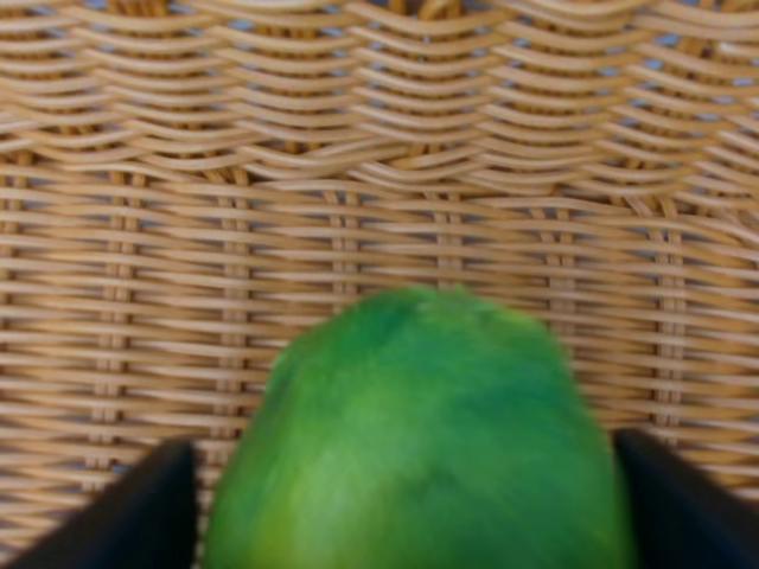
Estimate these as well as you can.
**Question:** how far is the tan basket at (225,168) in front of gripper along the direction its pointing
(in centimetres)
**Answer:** 7.8

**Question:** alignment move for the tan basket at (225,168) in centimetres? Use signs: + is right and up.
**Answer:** (-4.2, +3.4)

